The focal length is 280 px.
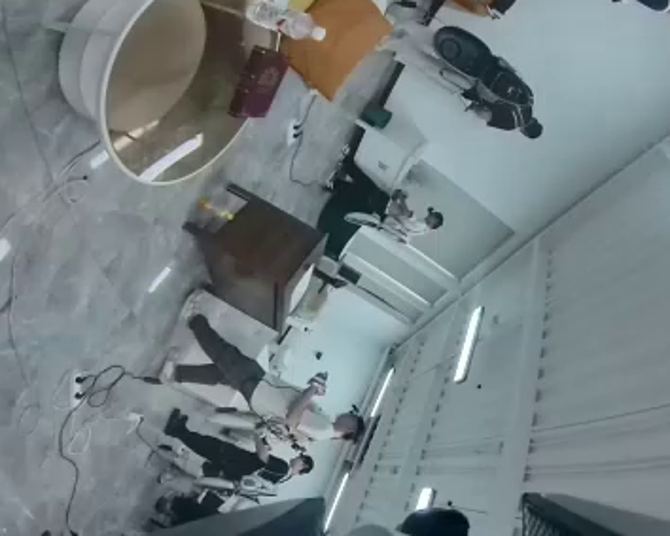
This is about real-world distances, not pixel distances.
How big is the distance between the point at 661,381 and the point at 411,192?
4.031 m

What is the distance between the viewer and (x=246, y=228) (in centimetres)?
192.9

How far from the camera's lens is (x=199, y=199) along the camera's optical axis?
1.885 m

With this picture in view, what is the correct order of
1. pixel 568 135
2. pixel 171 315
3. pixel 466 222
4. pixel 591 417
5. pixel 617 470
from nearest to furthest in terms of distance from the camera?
1. pixel 617 470
2. pixel 591 417
3. pixel 171 315
4. pixel 568 135
5. pixel 466 222

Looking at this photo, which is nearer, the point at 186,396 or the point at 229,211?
the point at 229,211

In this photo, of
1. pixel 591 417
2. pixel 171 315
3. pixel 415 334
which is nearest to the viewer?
pixel 591 417

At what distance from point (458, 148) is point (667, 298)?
9.846 feet

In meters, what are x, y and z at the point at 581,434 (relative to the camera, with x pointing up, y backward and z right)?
(-1.095, -1.252, 1.696)

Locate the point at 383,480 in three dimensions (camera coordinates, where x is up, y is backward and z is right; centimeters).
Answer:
(-347.8, -385.2, 61.6)

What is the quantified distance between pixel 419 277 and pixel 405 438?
316.2 centimetres

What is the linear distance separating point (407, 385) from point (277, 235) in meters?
4.584

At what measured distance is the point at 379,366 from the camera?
6.764 m

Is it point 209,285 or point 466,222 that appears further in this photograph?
point 466,222

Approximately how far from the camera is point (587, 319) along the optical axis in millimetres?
1903

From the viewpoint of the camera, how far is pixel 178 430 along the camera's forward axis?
2824 millimetres

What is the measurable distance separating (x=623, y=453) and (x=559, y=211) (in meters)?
3.304

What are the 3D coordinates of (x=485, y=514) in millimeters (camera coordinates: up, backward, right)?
(-2033, -1554, 1157)

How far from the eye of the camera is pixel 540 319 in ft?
8.305

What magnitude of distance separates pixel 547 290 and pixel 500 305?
86.4cm

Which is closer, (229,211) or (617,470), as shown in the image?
(617,470)

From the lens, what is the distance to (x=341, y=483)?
493.1 centimetres

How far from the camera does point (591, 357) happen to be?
5.292 ft

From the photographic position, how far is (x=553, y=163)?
2922 mm
